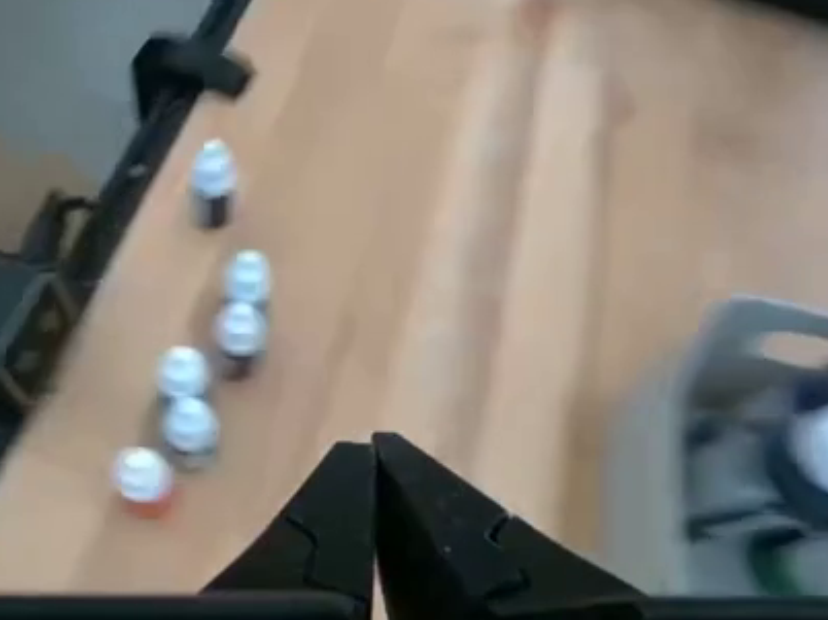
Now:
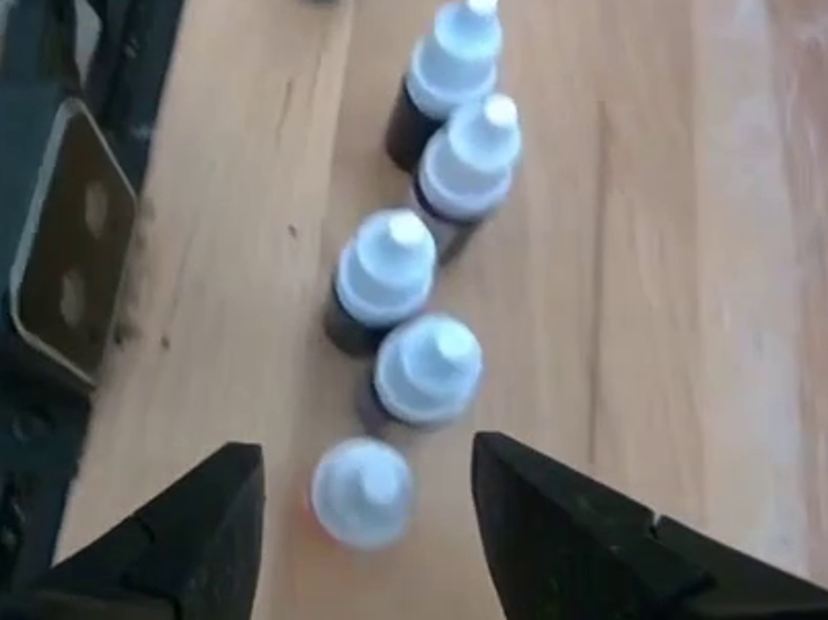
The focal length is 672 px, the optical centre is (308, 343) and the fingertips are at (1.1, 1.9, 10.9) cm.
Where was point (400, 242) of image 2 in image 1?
[181, 359]
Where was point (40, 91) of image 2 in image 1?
[32, 268]
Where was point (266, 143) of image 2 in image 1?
[157, 299]
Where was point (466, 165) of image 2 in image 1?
[228, 329]
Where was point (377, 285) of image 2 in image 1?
[167, 378]
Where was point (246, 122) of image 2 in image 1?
[154, 282]
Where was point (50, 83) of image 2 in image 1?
[38, 265]
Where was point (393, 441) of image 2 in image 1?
[166, 455]
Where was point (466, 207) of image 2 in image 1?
[232, 348]
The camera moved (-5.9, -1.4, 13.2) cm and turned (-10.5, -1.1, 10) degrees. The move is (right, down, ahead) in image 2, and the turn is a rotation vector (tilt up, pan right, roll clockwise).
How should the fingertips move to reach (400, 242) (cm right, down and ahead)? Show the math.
Same point in image 1: (181, 359)
Lens distortion: small
Without the rotation = (181, 359) rotated by (10.5, 1.1, -10) degrees = (187, 257)
Shift in x = 187 - 400 = -213 px
Pixels from centre = 187 - 308 = -121 px
Depth = (focal length * move right - pixels from centre * move ahead) / shift = (672 * (-5.9) - (-121) * 13.2) / (-213) = (-3964.8 - (-1597.2)) / (-213) = -2367.6 / (-213) = 11.1 cm
Right of the camera = (x - centre x) * depth / focal length = (400 - 308) * 11.1 / 672 = 1.5 cm
Down from the camera = (y - centre y) * depth / focal length = (242 - 343) * 11.1 / 672 = -1.7 cm
Offset = (right, down, depth) - fingertips = (1.5, -1.7, 11.1) - (1.1, 1.9, 10.9) = (0.4, -3.6, 0.2) cm
Between the fingers? no
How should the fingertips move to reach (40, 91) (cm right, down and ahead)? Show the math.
Same point in image 1: (32, 268)
Lens distortion: small
Without the rotation = (32, 268) rotated by (10.5, 1.1, -10) degrees = (19, 191)
Shift in y = 191 - 91 = 100 px
Pixels from centre = 191 - 343 = -152 px
Depth = (focal length * move down - pixels from centre * move ahead) / shift = (672 * (-1.4) - (-152) * 13.2) / 100 = (-940.8 - (-2006.4)) / 100 = 1065.6 / 100 = 10.7 cm
Right of the camera = (x - centre x) * depth / focal length = (40 - 308) * 10.7 / 672 = -4.3 cm
Down from the camera = (y - centre y) * depth / focal length = (91 - 343) * 10.7 / 672 = -4.0 cm
Offset = (right, down, depth) - fingertips = (-4.3, -4.0, 10.7) - (1.1, 1.9, 10.9) = (-5.4, -5.9, -0.2) cm
Between the fingers? no
